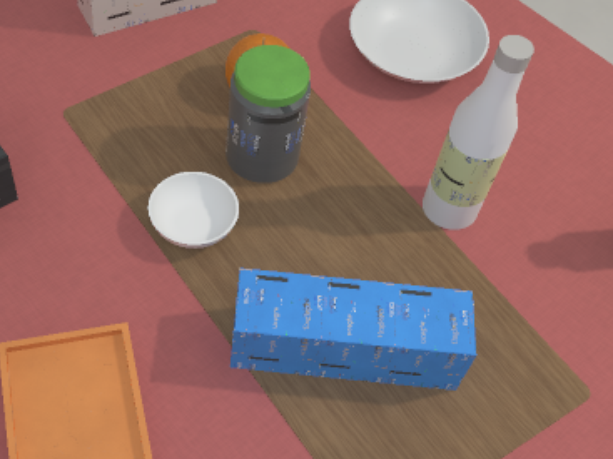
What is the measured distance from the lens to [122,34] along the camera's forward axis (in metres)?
1.120

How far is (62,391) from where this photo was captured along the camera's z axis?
83.8 cm

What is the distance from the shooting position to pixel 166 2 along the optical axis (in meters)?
1.126

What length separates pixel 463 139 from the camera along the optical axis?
2.957 feet

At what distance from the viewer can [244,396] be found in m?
0.862

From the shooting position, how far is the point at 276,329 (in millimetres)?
823

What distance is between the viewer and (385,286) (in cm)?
86.4

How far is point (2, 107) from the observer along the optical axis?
1032 millimetres

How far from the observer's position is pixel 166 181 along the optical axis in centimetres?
96.0
